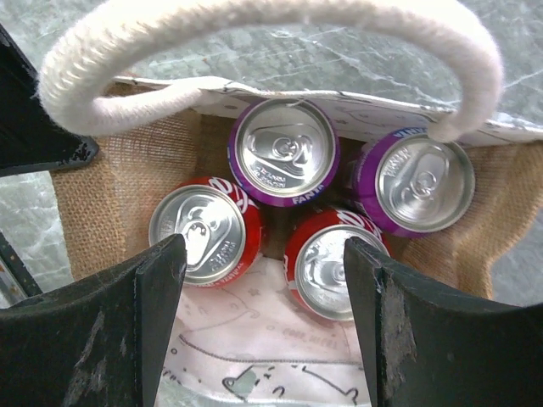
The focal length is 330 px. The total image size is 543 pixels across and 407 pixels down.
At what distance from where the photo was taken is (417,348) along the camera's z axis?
77 mm

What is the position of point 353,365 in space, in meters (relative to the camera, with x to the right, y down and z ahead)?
(0.038, 0.083, 0.168)

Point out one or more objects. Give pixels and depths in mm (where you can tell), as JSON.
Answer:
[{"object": "canvas bag", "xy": [119, 186], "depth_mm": 168}, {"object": "cream loop handle", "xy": [254, 21]}]

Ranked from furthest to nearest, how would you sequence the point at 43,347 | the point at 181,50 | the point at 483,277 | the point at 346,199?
the point at 181,50, the point at 346,199, the point at 483,277, the point at 43,347

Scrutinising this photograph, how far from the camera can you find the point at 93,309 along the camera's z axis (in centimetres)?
7.0

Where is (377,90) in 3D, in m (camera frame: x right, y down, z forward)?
(0.088, -0.097, 0.292)

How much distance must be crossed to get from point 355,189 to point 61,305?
0.16m

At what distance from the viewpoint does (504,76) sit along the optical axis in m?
0.30

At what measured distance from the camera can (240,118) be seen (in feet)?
0.60

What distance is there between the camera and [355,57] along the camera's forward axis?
290 millimetres

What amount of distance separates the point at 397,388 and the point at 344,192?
0.14 metres

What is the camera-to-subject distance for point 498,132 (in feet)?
0.51

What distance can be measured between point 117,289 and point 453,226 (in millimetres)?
166

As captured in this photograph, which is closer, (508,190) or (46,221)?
(508,190)

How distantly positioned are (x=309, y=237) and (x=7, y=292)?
304mm

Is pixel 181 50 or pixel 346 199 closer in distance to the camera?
pixel 346 199

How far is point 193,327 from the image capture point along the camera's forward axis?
7.11 inches

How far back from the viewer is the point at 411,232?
184 millimetres
